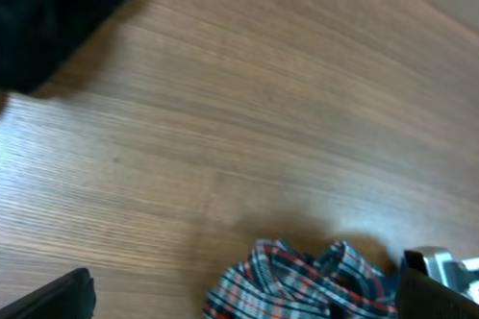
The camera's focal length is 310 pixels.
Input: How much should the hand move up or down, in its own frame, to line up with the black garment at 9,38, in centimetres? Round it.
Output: 6cm up
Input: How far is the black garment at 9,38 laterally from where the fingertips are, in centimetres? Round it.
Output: 14cm left
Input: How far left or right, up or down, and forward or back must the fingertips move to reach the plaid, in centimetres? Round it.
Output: 2cm right / 12cm down / 10cm forward
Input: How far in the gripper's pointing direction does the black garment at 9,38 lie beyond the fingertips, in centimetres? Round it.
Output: 13cm
